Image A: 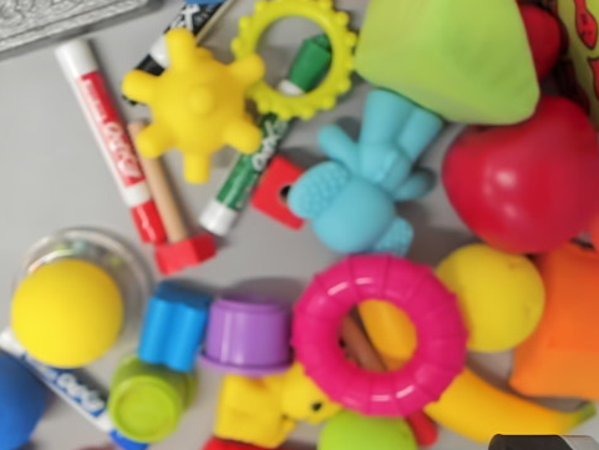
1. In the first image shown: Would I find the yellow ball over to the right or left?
left
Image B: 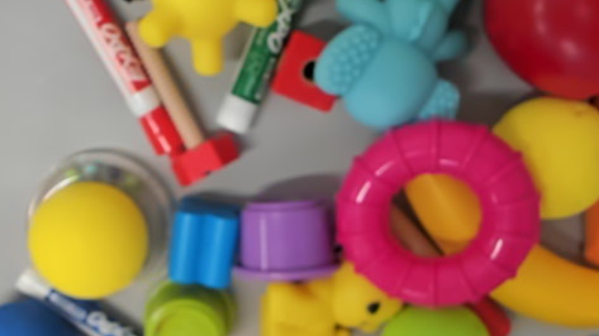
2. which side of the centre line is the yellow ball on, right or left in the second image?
right
